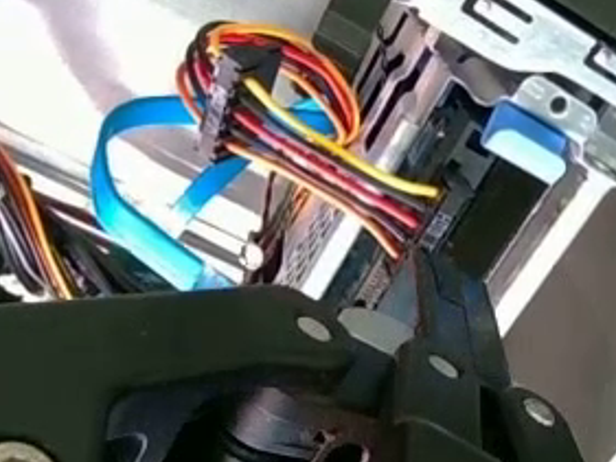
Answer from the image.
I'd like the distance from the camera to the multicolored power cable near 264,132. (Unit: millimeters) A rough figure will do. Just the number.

170

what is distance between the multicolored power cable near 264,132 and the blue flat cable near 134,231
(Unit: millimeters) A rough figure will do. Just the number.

33

